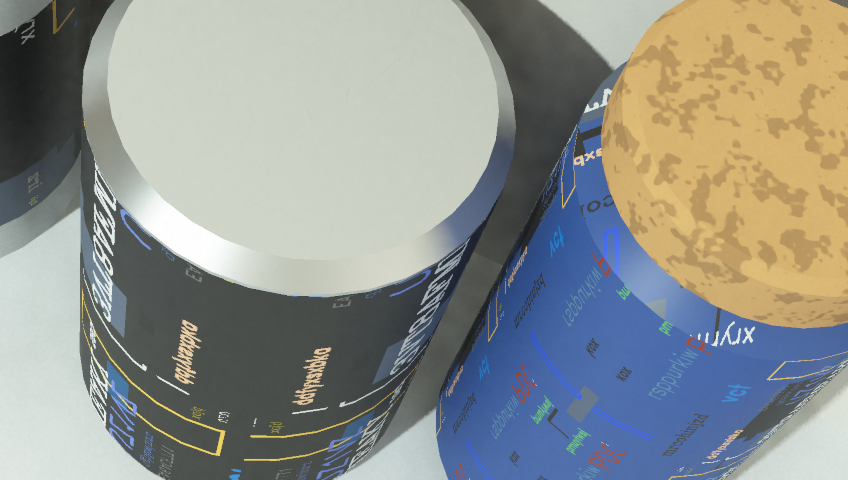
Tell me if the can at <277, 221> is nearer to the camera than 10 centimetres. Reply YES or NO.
NO

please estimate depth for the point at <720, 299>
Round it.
Approx. 23 centimetres

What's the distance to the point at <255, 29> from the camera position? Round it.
Approx. 26 centimetres

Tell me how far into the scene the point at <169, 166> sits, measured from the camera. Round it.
Approx. 25 centimetres

